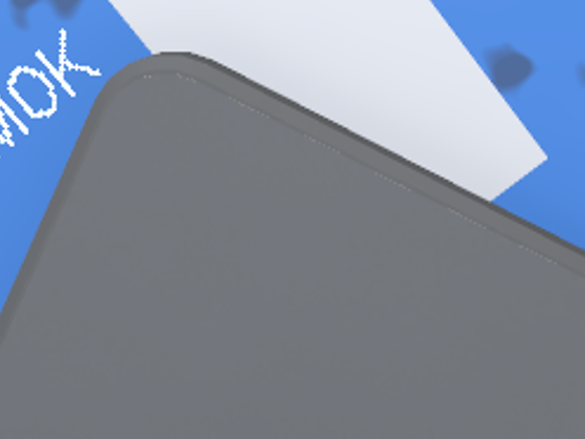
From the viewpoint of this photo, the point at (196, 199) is 0.138 metres away.
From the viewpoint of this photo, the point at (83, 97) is 0.145 metres away.
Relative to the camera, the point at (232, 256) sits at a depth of 0.139 metres.
